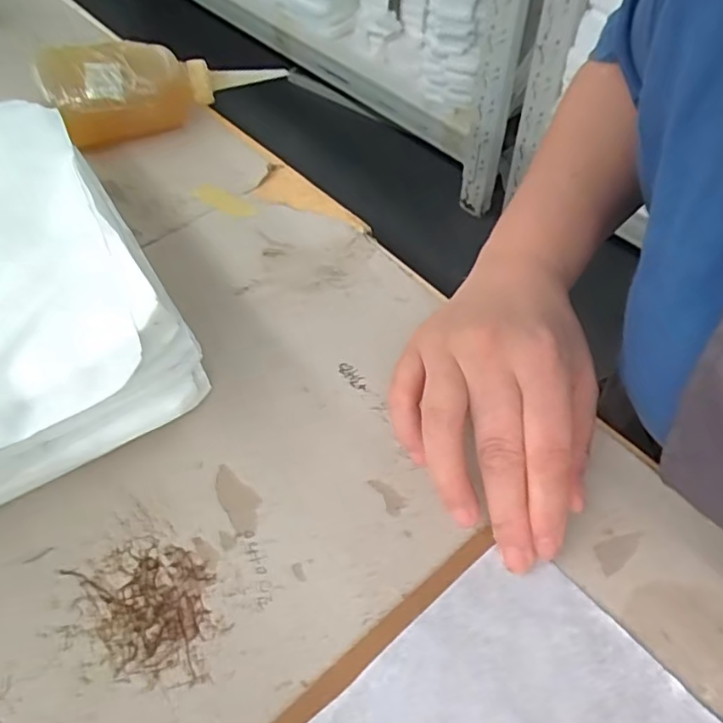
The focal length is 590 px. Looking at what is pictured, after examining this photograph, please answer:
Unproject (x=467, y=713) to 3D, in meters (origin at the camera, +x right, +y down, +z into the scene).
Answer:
(0.041, 0.134, 0.226)

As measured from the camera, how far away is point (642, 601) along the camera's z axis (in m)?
0.25

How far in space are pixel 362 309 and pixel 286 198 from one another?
0.373 feet

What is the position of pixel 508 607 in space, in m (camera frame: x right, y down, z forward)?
(0.062, 0.103, 0.249)

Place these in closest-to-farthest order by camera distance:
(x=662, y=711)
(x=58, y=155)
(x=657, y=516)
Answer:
1. (x=662, y=711)
2. (x=657, y=516)
3. (x=58, y=155)

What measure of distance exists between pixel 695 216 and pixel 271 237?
247 mm

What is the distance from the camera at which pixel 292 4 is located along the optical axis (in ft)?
5.78

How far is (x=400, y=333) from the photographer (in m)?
0.33

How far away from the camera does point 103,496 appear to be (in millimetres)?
285

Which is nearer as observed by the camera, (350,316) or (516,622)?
(516,622)

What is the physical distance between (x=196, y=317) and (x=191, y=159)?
0.16 meters

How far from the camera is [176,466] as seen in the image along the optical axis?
0.956 ft

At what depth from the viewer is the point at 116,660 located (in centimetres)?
24.3

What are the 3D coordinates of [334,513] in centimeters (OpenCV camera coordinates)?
(-1.3, 7.1, 27.7)

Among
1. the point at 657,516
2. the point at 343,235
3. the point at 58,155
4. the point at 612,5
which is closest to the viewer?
the point at 657,516

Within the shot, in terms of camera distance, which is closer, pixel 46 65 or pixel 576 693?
pixel 576 693

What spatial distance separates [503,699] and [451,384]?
124mm

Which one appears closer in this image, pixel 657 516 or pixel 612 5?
pixel 657 516

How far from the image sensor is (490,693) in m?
0.23

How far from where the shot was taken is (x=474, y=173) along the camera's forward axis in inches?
58.57

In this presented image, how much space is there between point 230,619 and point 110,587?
5.6 cm

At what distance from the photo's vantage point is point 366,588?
25.7 centimetres

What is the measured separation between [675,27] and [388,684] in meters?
0.29
